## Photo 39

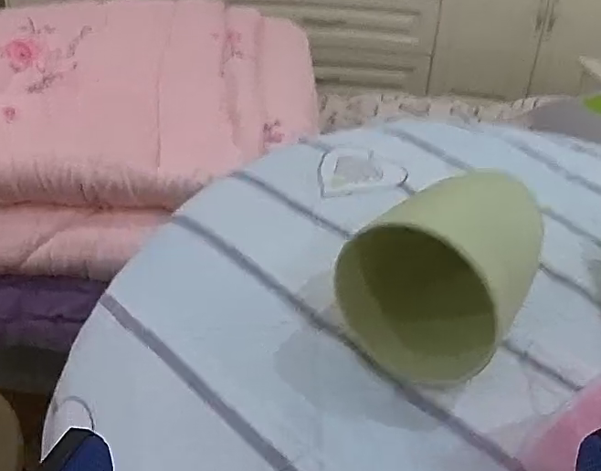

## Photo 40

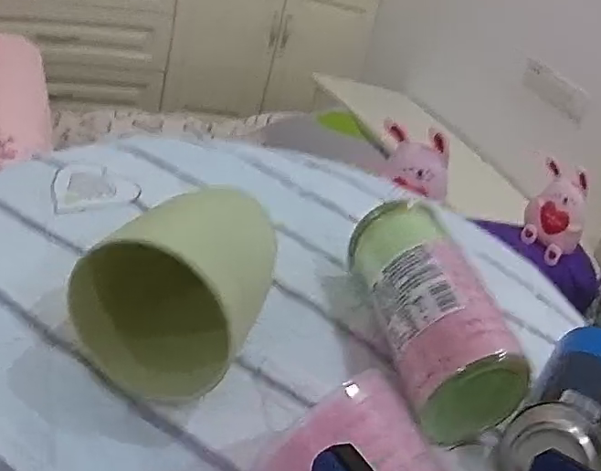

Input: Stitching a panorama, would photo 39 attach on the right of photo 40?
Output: no
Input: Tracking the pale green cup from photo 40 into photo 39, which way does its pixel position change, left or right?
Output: right
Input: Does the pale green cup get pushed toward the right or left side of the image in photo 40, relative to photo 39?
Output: left
